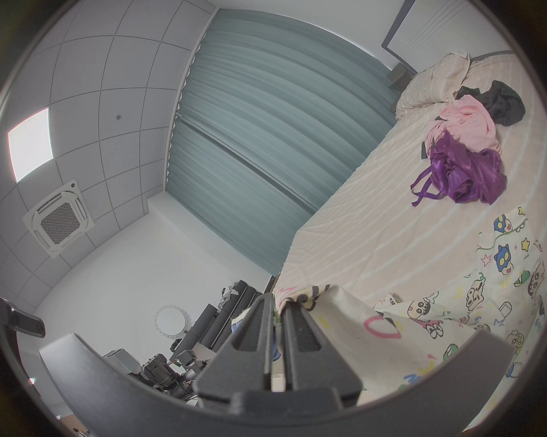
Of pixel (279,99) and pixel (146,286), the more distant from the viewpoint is pixel (146,286).
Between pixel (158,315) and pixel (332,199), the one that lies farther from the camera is pixel (158,315).
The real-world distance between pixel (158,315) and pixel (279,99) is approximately 3.31 meters.
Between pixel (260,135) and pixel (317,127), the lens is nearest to pixel (317,127).
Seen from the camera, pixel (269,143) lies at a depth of 1.56 meters.
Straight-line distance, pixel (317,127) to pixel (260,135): 0.64 meters.
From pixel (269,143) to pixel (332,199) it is 0.94 meters.
